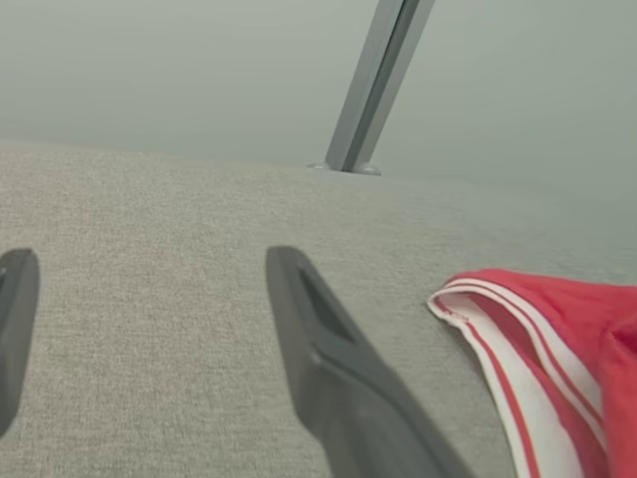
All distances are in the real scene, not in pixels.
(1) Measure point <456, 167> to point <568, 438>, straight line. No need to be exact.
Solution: 63cm
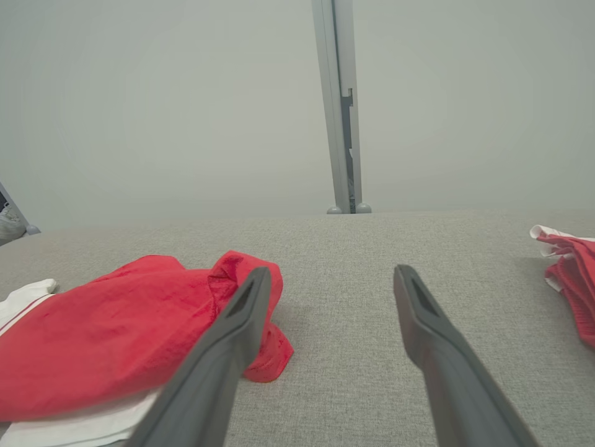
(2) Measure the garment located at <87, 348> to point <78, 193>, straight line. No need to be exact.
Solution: 83cm
